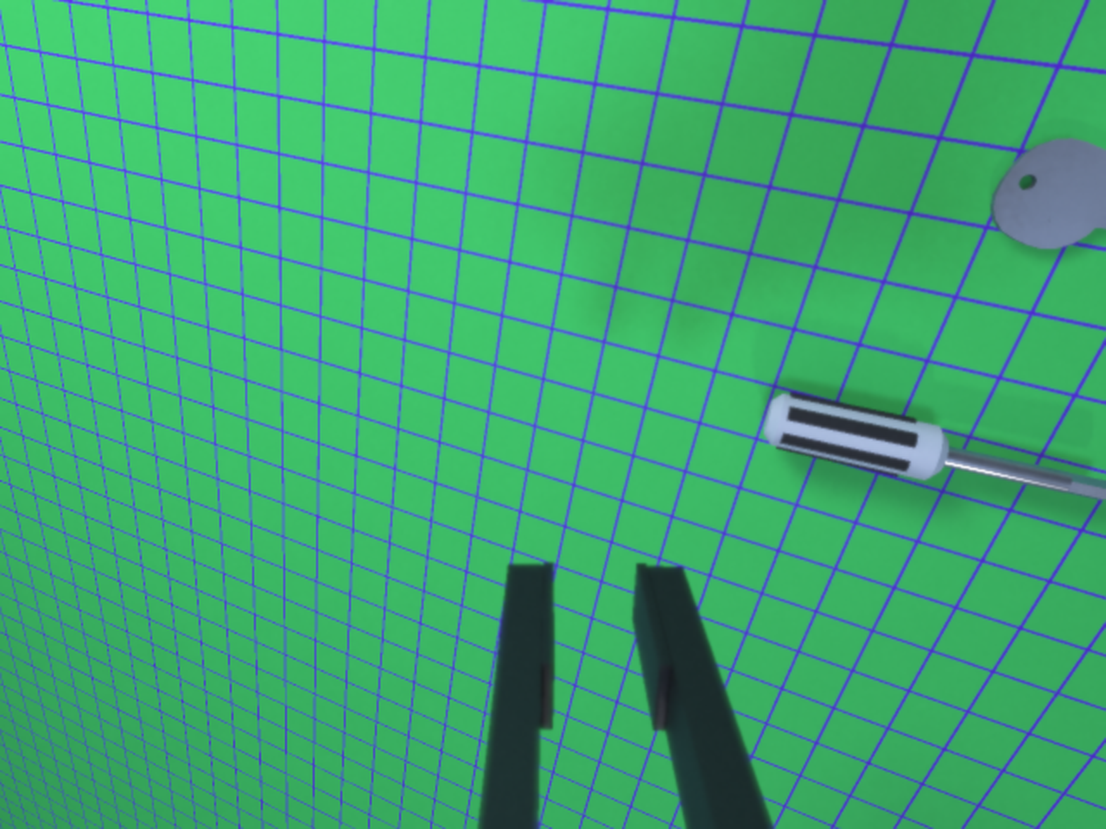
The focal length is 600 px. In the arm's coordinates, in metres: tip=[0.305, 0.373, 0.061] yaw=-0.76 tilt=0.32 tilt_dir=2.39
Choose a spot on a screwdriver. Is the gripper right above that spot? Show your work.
Screwdriver: at (897, 444)
Spot straight below the gripper: (671, 409)
Offset right in the image ~ 0.070 m
Offset up in the image ~ 0.005 m, ignoring height (the point only appears below the landing spot because of the viewpoint)
Image right, in the arm's axes = (cos(yaw), sin(yaw)) = (cos(-0.76), sin(-0.76)) = (0.725, -0.689)
Image up, in the arm's axes = (-sin(yaw), cos(yaw)) = (0.689, 0.725)
Move = offset right * image right + offset up * image up = 0.070 * (0.725, -0.689) + 0.005 * (0.689, 0.725) = (0.054, -0.045) m
Target = tip + move = (0.305, 0.373) + (0.054, -0.045) = (0.359, 0.328) m
Distance to move = sqrt(0.054**2 + (-0.045)**2) = 0.070 m
Lined up (within 0.02 m)? 0.070 >= 0.02, so no
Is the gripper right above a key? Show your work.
Key: at (1053, 194)
Spot straight below the gripper: (671, 409)
Offset right in the image ~ 0.097 m
Offset up in the image ~ 0.077 m
Image right, in the arm's axes = (cos(yaw), sin(yaw)) = (cos(-0.76), sin(-0.76)) = (0.725, -0.689)
Image up, in the arm's axes = (-sin(yaw), cos(yaw)) = (0.689, 0.725)
Move = offset right * image right + offset up * image up = 0.097 * (0.725, -0.689) + 0.077 * (0.689, 0.725) = (0.123, -0.011) m
Target = tip + move = (0.305, 0.373) + (0.123, -0.011) = (0.428, 0.362) m
Distance to move = sqrt(0.123**2 + (-0.011)**2) = 0.123 m
Lined up (within 0.02 m)? 0.123 >= 0.02, so no
